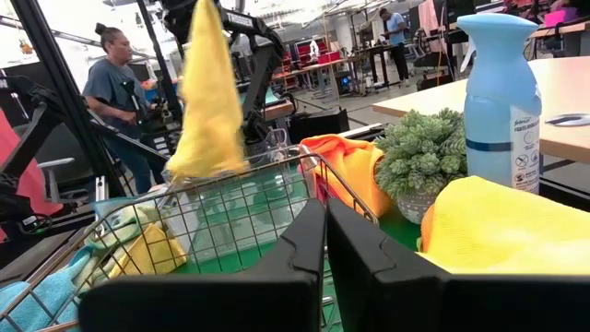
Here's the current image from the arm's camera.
For the TCP to aim directly at the blue towel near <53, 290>, the required in-plane correction is 27.5 centimeters to the left and 18.7 centimeters down.
Aligning the TCP with the yellow cloth near <499, 231> requires a shift to the right.
The blue towel has a depth from the camera of 32.5 centimeters.
In the tool frame, the up-or-down offset from the tool line to the yellow cloth near <499, 231> is 7.1 centimeters down.
